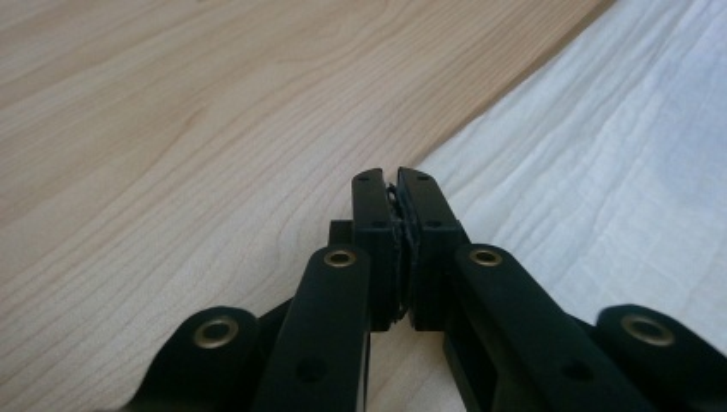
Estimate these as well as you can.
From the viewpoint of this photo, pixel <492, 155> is 17.1cm away.
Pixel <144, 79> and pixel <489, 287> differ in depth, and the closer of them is pixel <489, 287>.
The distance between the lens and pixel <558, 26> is 21.0cm.
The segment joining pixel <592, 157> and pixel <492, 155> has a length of 4.8cm.
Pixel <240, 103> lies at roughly 17.3cm from the camera.
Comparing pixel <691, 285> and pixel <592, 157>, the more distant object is pixel <592, 157>.
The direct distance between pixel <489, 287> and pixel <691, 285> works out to 13.9cm.
